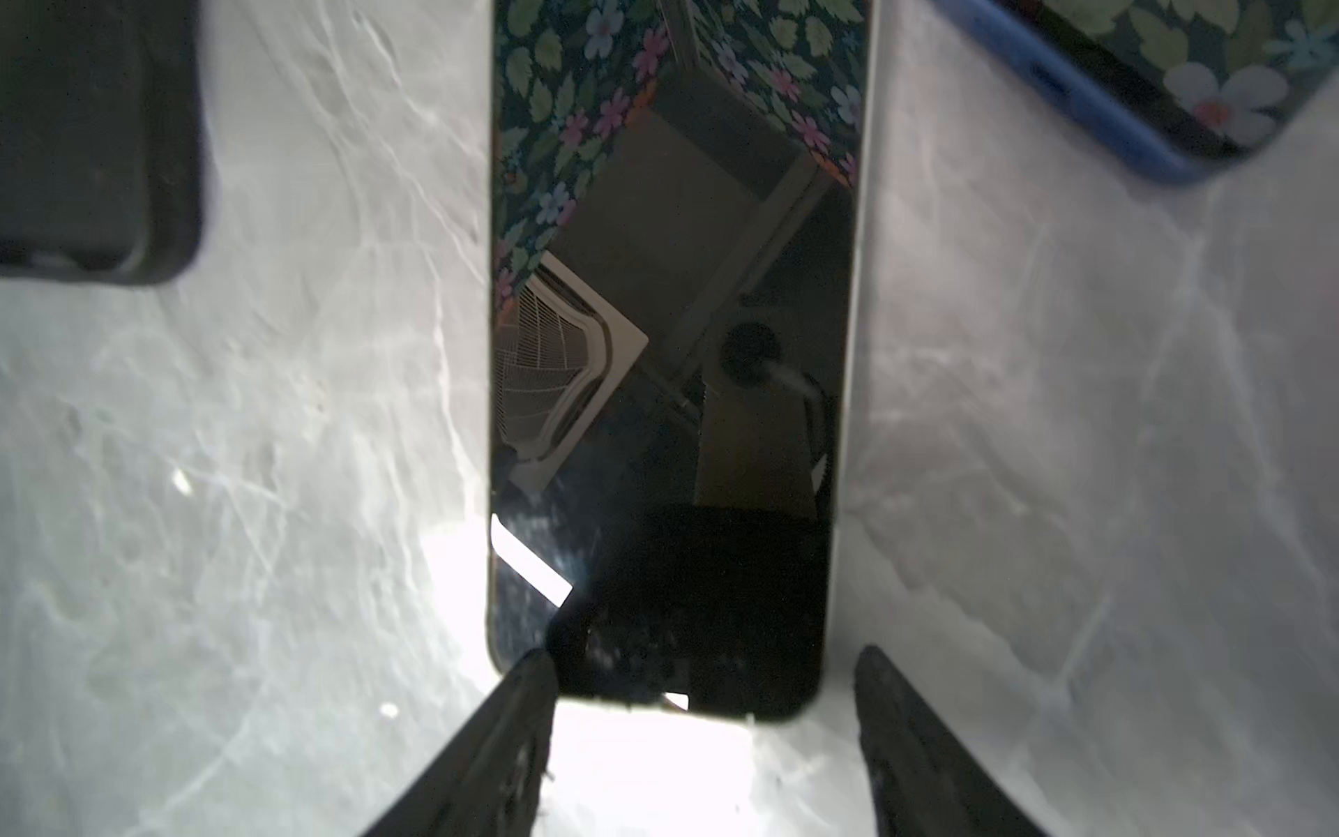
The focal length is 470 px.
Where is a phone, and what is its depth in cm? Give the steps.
Location: (676, 129)
Edge pixels: (493, 349), (846, 360)
Span in the image = sqrt((846 - 493)^2 + (360 - 349)^2) = 353 px
True span ≈ 7.5 cm
Depth = focal length * true span / span in the image = 470 * 7.5 / 353 = 10.0 cm
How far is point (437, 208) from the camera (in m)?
0.100
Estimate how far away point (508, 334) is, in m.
0.100
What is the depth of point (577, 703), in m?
0.106
